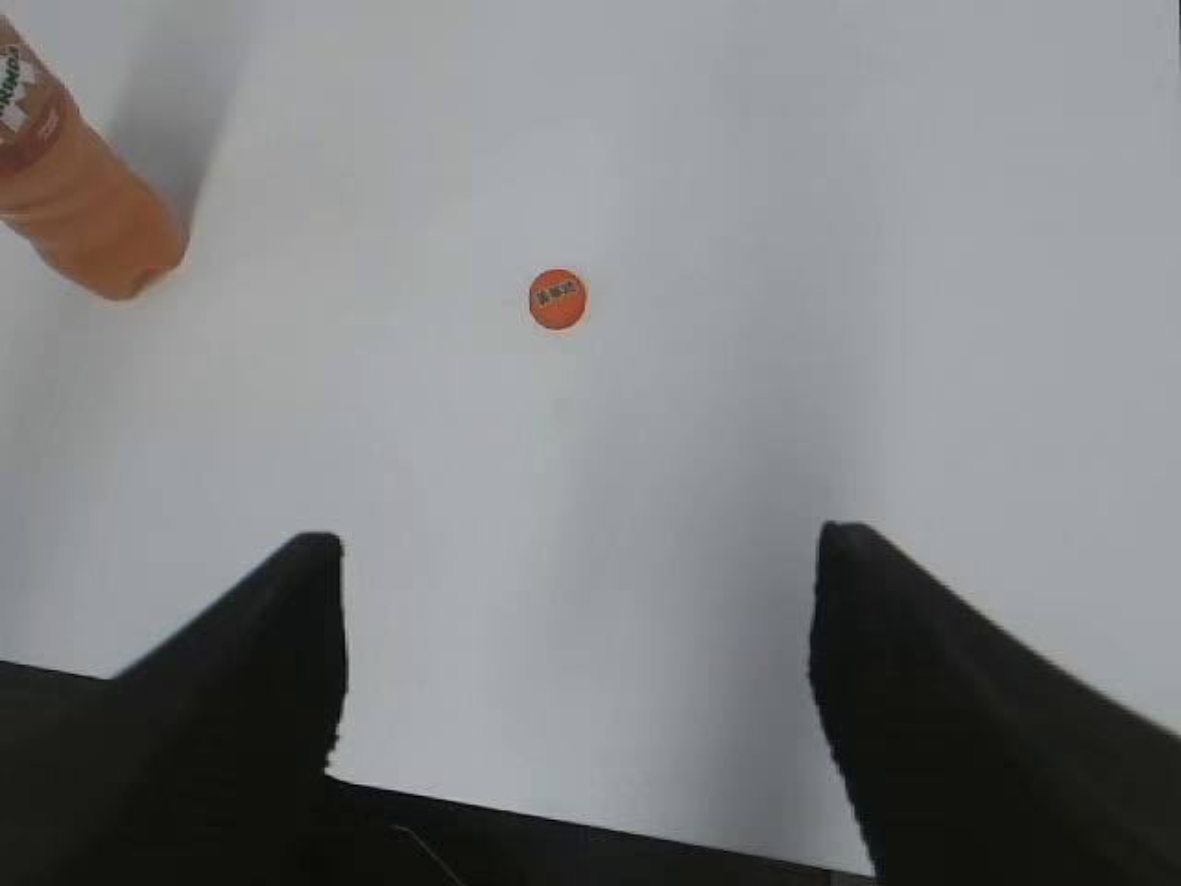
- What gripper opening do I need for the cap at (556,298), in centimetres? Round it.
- roughly 3 cm
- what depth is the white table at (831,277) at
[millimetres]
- Roughly 476 mm.
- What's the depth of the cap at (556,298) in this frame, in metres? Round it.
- It's about 0.46 m away.
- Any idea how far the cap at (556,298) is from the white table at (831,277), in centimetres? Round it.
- Roughly 15 cm.
